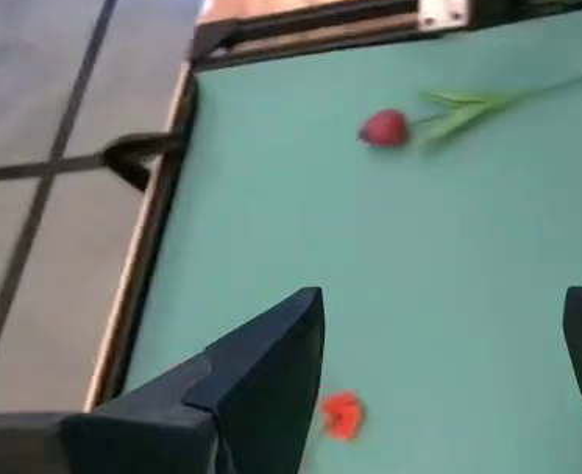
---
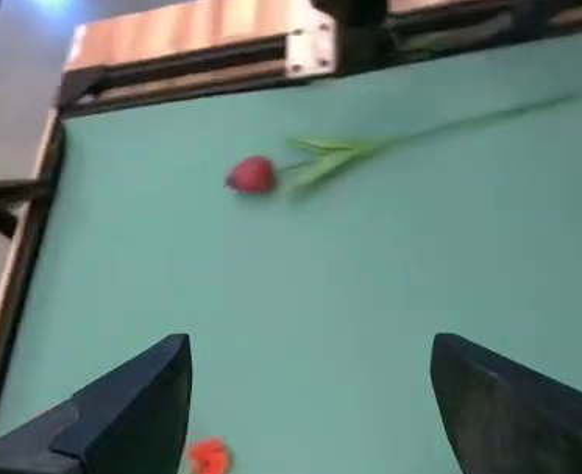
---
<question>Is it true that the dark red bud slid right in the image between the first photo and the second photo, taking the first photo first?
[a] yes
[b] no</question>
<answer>[b] no</answer>
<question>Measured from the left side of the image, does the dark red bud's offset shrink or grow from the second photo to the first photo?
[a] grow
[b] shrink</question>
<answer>[a] grow</answer>
